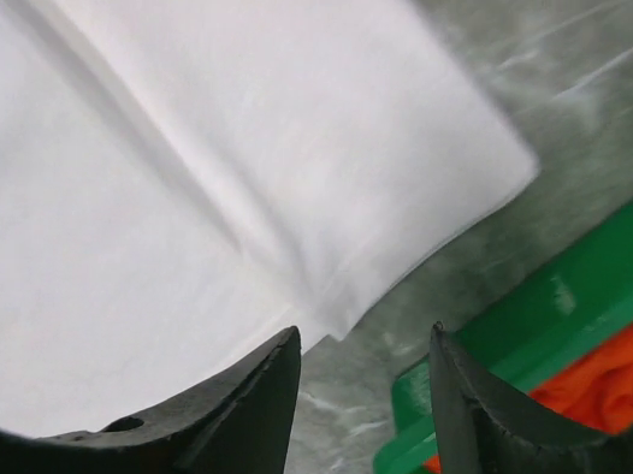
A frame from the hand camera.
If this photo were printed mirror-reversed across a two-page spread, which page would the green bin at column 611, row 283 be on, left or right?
Left.

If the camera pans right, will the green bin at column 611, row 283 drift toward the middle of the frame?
Yes.

